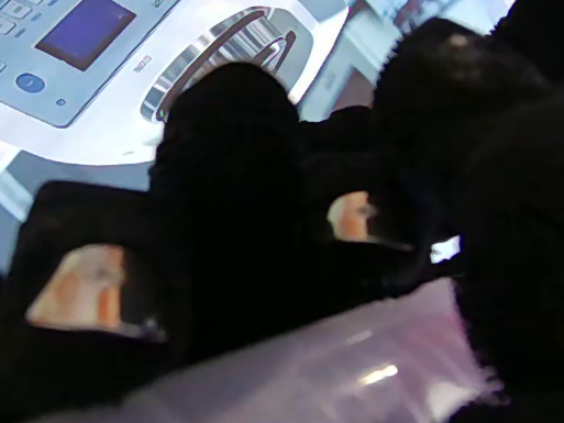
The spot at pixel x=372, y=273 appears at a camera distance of 3 in.
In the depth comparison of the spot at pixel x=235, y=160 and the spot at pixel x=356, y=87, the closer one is the spot at pixel x=235, y=160.
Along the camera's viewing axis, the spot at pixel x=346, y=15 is 43 in out.
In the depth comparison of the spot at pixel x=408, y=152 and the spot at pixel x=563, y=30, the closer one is the spot at pixel x=408, y=152.
